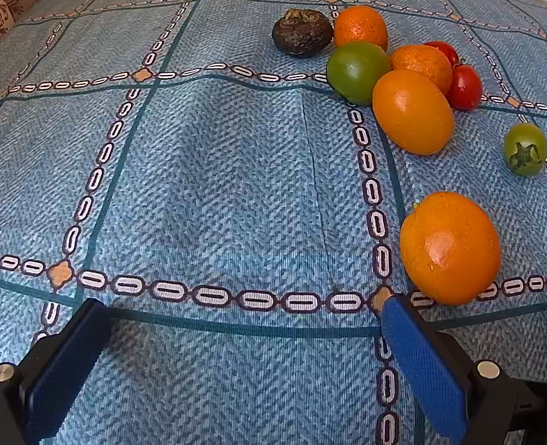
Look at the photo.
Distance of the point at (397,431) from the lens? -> 93 mm
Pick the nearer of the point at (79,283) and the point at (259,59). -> the point at (79,283)
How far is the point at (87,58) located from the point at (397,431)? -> 285 mm
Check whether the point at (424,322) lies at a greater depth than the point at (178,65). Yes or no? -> no
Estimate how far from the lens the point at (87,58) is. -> 200 mm
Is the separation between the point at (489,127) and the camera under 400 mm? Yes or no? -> yes
